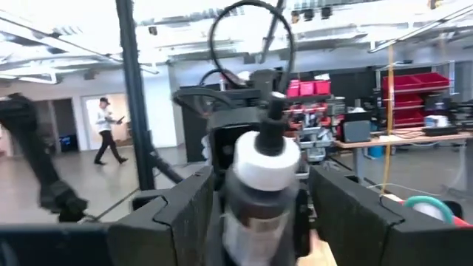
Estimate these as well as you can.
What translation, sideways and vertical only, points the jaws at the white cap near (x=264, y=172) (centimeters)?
0.1 to the right, 0.5 up

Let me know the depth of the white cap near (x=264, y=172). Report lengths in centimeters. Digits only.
10.2

